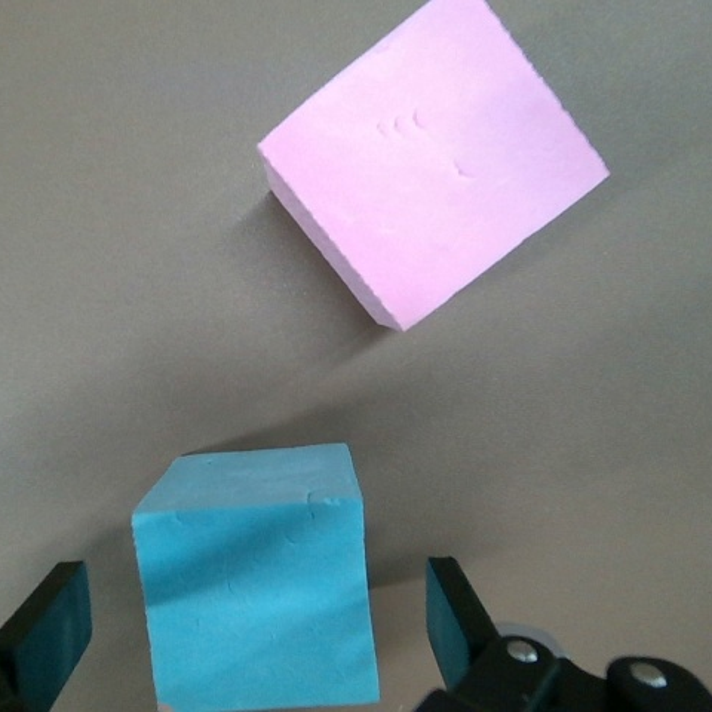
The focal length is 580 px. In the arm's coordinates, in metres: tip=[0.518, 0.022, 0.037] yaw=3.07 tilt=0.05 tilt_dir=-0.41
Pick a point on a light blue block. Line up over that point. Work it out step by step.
Light blue block: pixel (257, 594)
Spot straight below the gripper: (259, 567)
Error right in the image ~ 0.000 m
Error up in the image ~ 0.000 m
Image right, in the arm's axes = (cos(yaw), sin(yaw)) = (cos(3.07), sin(3.07)) = (-0.997, 0.072)
Image up, in the arm's axes = (-sin(yaw), cos(yaw)) = (-0.072, -0.997)
Move = error right * image right + error up * image up = 0.000 * (-0.997, 0.072) + 0.000 * (-0.072, -0.997) = (0.000, 0.000) m
Target = tip + move = (0.518, 0.022) + (0.000, 0.000) = (0.518, 0.022) m
Length of the move = sqrt(0.000**2 + 0.000**2) = 0.000 m
Lined up to begin with (within 0.02 m)? 0.000 < 0.02, so yes
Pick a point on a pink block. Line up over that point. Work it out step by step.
Pink block: pixel (432, 175)
Spot straight below the gripper: (259, 567)
Error right in the image ~ 0.045 m
Error up in the image ~ 0.105 m
Image right, in the arm's axes = (cos(yaw), sin(yaw)) = (cos(3.07), sin(3.07)) = (-0.997, 0.072)
Image up, in the arm's axes = (-sin(yaw), cos(yaw)) = (-0.072, -0.997)
Move = error right * image right + error up * image up = 0.045 * (-0.997, 0.072) + 0.105 * (-0.072, -0.997) = (-0.052, -0.101) m
Target = tip + move = (0.518, 0.022) + (-0.052, -0.101) = (0.466, -0.079) m
Length of the move = sqrt((-0.052)**2 + (-0.101)**2) = 0.114 m
Lined up to begin with (within 0.02 m)? 0.114 >= 0.02, so no
